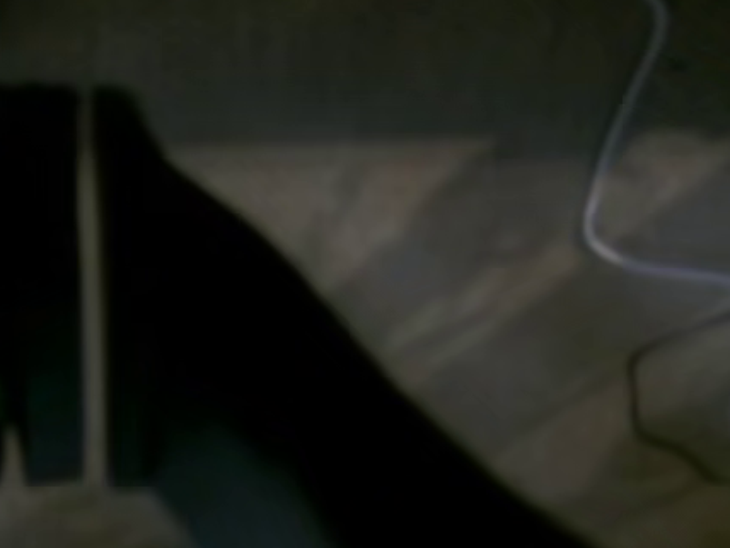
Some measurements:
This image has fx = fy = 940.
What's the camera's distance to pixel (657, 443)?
114.9 centimetres
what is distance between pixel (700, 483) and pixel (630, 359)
27.4 centimetres
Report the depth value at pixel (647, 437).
113.4 centimetres
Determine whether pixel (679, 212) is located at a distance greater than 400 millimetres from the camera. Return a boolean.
True
